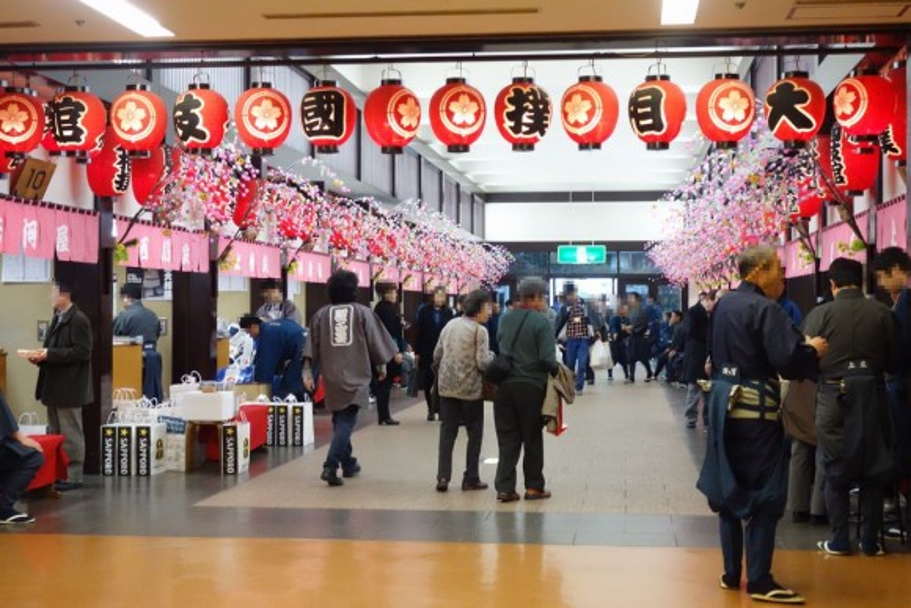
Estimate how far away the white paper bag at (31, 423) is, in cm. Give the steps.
Edge pixels: (18, 423), (47, 423)
True span: about 35.2 cm
Span in the image = 47 - 18 = 29 px
Focal length: about 1170 px
Distance from the camera = focal length * true span / span in the image = 1170 * 35.2 / 29 = 1420.1 cm
